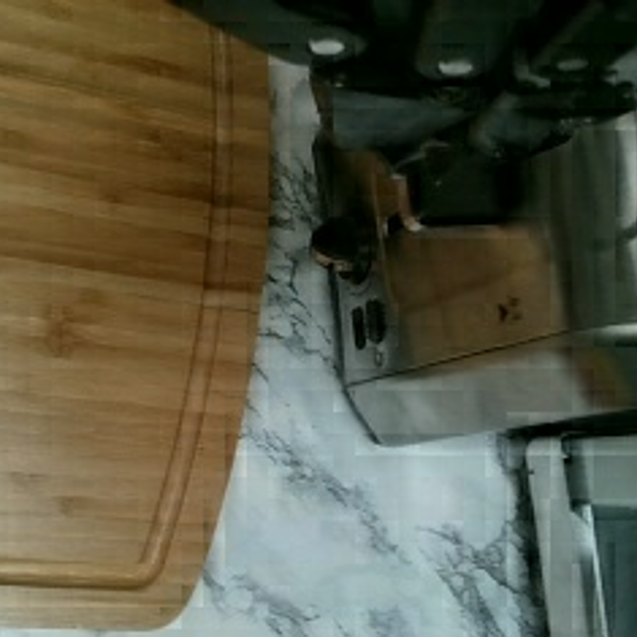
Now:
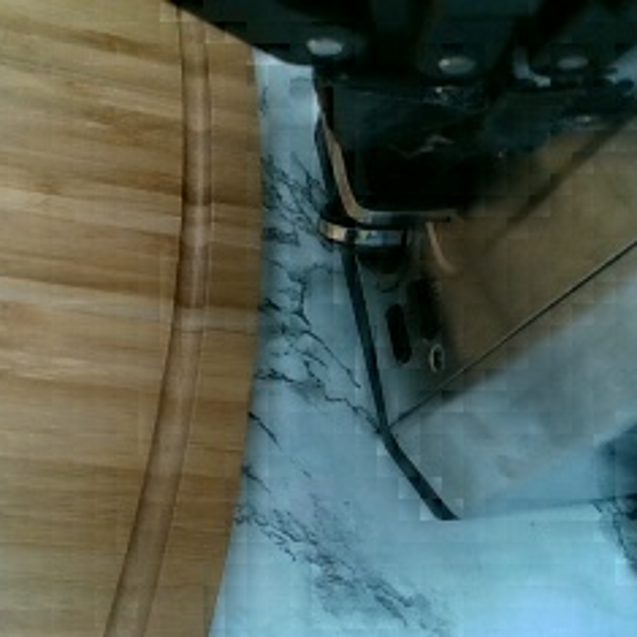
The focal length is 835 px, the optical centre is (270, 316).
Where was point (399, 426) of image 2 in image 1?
[352, 388]
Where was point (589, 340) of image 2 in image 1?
[467, 385]
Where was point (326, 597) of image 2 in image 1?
[294, 487]
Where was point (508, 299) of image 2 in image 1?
[426, 344]
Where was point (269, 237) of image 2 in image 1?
[272, 223]
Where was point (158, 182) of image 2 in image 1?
[193, 191]
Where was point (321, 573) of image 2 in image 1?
[292, 472]
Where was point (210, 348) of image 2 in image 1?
[226, 322]
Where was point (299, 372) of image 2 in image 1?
[287, 331]
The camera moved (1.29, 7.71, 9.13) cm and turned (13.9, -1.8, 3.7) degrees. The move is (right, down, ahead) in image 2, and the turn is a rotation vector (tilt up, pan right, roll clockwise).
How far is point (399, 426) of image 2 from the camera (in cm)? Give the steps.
In image 1: (352, 388)
Lens distortion: small
Without the rotation = (352, 388) rotated by (-13.9, 1.8, -3.7) degrees = (395, 594)
Shift in y = 594 - 426 = 168 px
Pixels from centre = 594 - 316 = 278 px
Depth = (focal length * move down - pixels from centre * move ahead) / shift = (835 * 7.71 - 278 * 9.13) / 168 = (6437.85 - 2538.14) / 168 = 3899.71 / 168 = 23.2 cm
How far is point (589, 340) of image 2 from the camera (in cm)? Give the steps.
In image 1: (467, 385)
Lens distortion: small
Without the rotation = (467, 385) rotated by (-13.9, 1.8, -3.7) degrees = (517, 584)
Shift in y = 584 - 340 = 244 px
Pixels from centre = 584 - 316 = 268 px
Depth = (focal length * move down - pixels from centre * move ahead) / shift = (835 * 7.71 - 268 * 9.13) / 244 = (6437.85 - 2446.84) / 244 = 3991.01 / 244 = 16.4 cm
